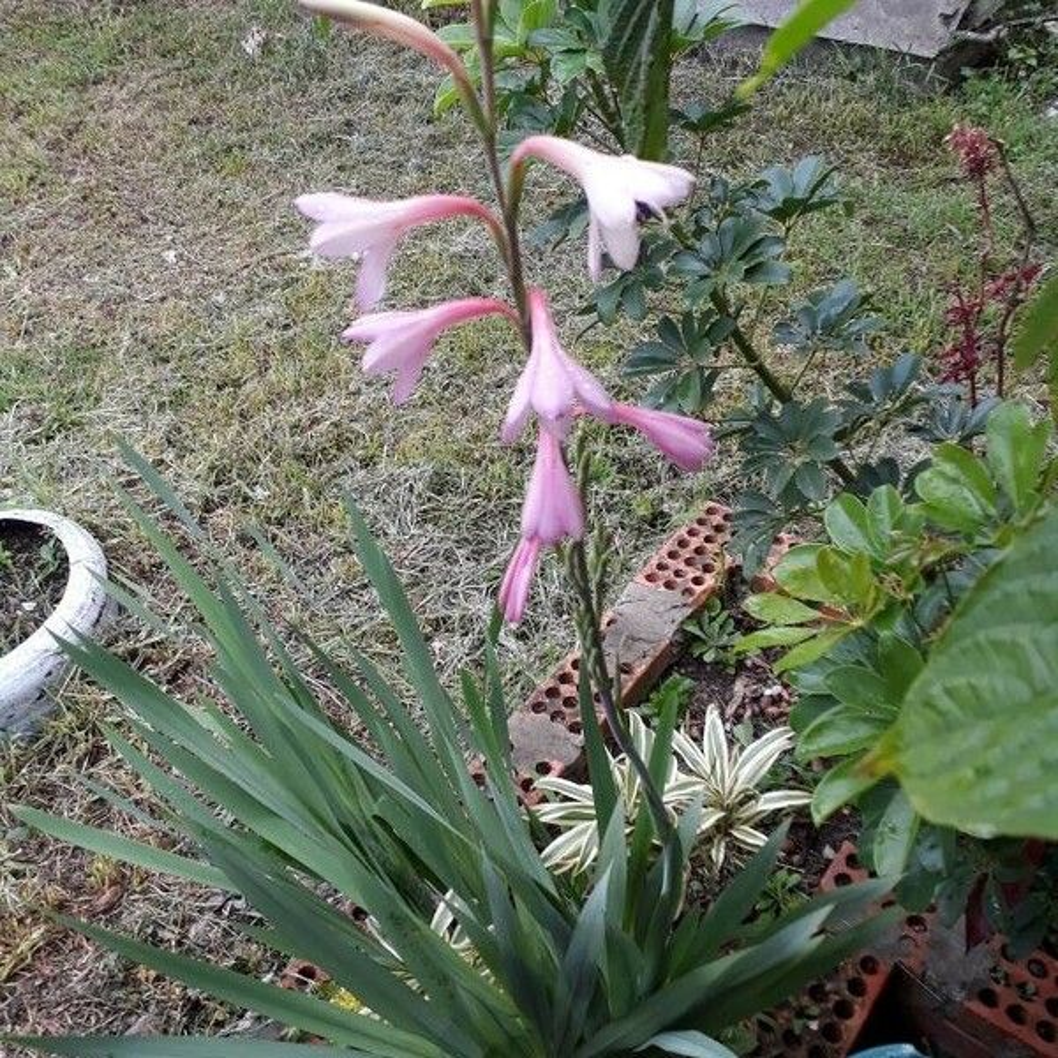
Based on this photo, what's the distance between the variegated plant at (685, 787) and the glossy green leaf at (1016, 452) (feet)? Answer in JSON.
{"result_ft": 2.1}
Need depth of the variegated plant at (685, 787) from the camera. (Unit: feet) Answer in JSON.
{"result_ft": 5.8}
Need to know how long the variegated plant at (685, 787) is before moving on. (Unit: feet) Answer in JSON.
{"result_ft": 0.9}
